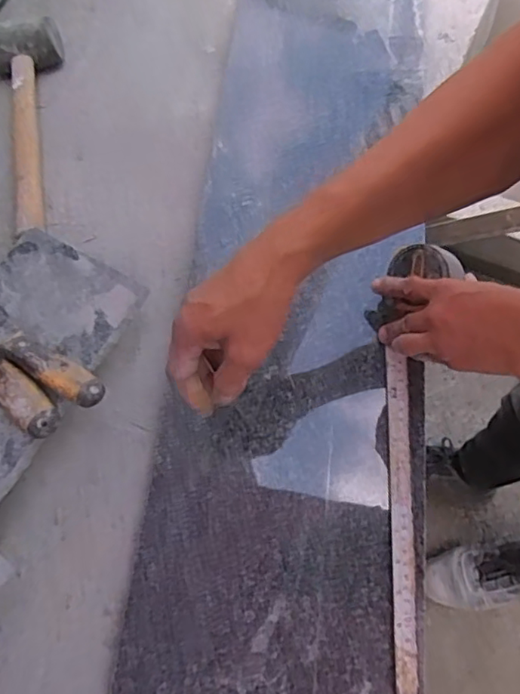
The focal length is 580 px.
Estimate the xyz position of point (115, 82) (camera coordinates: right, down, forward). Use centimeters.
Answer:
(-20.0, -37.0, 80.0)

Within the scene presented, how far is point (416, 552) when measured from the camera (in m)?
0.527

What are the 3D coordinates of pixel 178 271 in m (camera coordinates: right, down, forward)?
(-0.093, -0.090, 0.674)

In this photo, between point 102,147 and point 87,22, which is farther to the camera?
point 87,22

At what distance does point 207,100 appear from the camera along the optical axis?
0.779m

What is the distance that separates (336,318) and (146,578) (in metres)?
0.310

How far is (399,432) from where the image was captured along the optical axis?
1.852 ft

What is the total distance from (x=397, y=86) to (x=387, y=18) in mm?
126

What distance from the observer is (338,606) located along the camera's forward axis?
51.6cm

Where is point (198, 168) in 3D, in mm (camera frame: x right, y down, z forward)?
(-78, -234, 745)

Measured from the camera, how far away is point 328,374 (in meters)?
0.595

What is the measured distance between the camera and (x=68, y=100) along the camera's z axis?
0.794 m

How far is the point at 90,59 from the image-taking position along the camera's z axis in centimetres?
81.9

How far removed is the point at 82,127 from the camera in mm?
772

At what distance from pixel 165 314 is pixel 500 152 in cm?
39.6

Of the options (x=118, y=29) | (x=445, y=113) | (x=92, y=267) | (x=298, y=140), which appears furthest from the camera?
(x=118, y=29)

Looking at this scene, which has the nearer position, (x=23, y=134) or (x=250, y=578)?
(x=250, y=578)

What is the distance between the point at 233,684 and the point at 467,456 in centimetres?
77.6

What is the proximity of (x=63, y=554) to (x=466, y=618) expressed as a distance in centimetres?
95.0

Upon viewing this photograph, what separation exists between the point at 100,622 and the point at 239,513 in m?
0.155

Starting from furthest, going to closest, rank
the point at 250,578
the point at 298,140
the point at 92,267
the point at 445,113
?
the point at 298,140 > the point at 92,267 > the point at 250,578 > the point at 445,113

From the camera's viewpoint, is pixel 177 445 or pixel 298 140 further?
pixel 298 140

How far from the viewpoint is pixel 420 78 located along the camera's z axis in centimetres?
75.2
